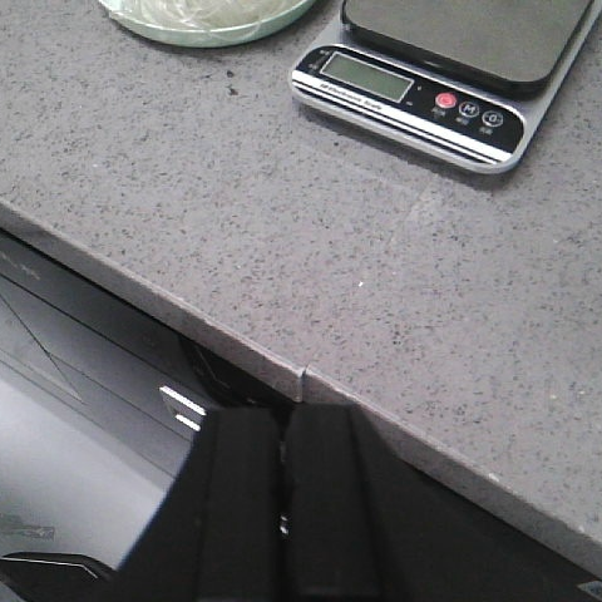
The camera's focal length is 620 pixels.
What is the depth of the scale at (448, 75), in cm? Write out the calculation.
True size ~ 16.0 cm
Opposite edges: (290, 87), (559, 87)
Size in pixels = 559 - 290 = 269 px
Depth = focal length * true size / size in pixels = 620 * 16.0 / 269 = 36.9 cm
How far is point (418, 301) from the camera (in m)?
0.322
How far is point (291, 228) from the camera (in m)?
0.348
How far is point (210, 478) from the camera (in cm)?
8.6
